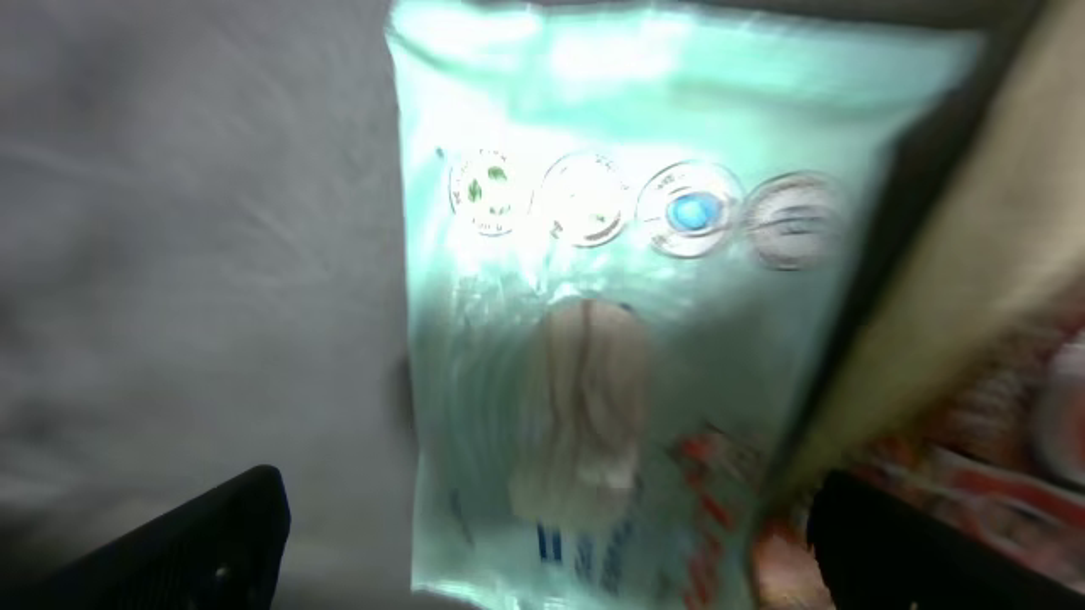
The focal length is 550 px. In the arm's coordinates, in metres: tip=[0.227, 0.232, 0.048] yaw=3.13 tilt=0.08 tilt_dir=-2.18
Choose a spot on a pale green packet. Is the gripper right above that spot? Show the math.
Pale green packet: at (646, 143)
Going straight down, the gripper lands at: (536, 407)
Gap right in the image ≈ 0.016 m
Gap up in the image ≈ 0.058 m
Image right, in the arm's axes = (cos(yaw), sin(yaw)) = (cos(3.13), sin(3.13)) = (-1.000, 0.012)
Image up, in the arm's axes = (-sin(yaw), cos(yaw)) = (-0.012, -1.000)
Move = gap right × image right + gap up × image up = 0.016 × (-1.000, 0.012) + 0.058 × (-0.012, -1.000) = (-0.017, -0.058) m
Target = tip + move = (0.227, 0.232) + (-0.017, -0.058) = (0.210, 0.174) m
Length of the move = √((-0.017)² + (-0.058)²) = 0.060 m
Lined up (within 0.02 m)? 0.060 ≥ 0.02, so no
